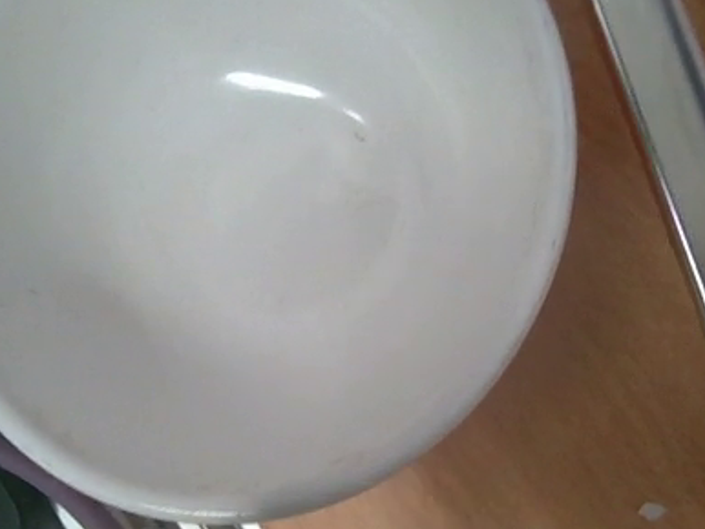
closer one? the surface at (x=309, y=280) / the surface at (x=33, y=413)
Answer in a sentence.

The nearer one is the surface at (x=33, y=413).

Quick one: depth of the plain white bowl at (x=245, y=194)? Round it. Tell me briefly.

Estimated at 0.16 meters.

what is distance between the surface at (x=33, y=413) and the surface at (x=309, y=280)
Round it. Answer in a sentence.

That's roughly 0.06 meters.

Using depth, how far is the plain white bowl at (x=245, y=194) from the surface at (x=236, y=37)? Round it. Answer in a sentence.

My estimate is 0.03 meters.

